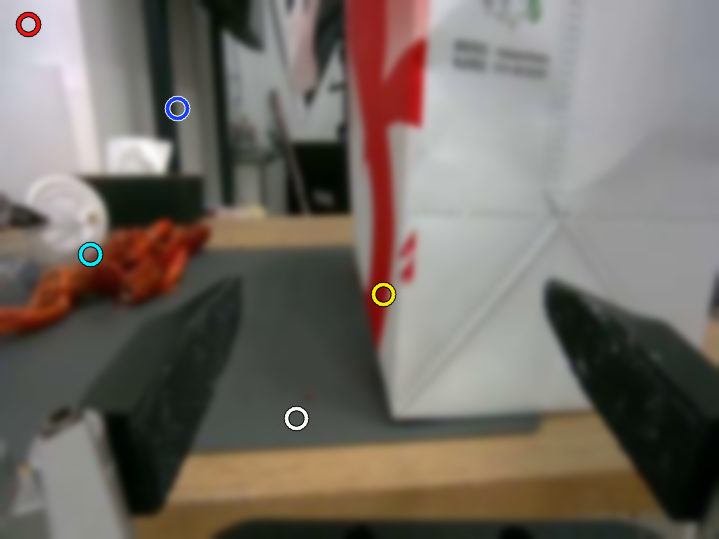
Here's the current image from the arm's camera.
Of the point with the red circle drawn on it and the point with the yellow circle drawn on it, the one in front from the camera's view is the point with the yellow circle drawn on it.
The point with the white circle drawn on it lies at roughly 0.223 meters from the camera.
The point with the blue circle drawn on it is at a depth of 1.035 meters.
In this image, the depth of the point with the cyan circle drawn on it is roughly 0.488 meters.
